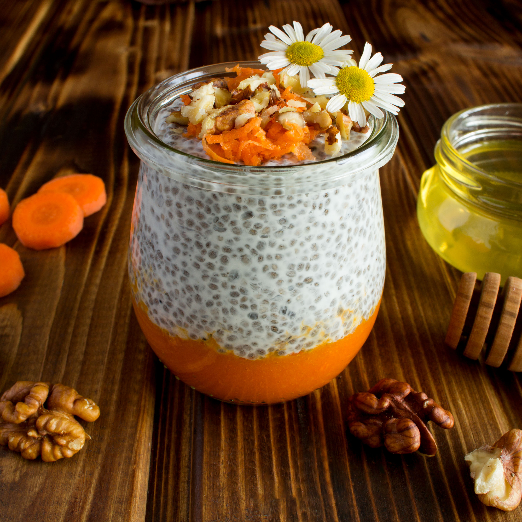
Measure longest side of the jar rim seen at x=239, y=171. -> about 60mm
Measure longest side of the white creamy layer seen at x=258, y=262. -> about 61mm
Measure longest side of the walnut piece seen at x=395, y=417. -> about 28mm
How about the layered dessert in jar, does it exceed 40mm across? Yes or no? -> yes
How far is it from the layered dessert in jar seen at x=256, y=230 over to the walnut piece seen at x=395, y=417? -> about 70mm
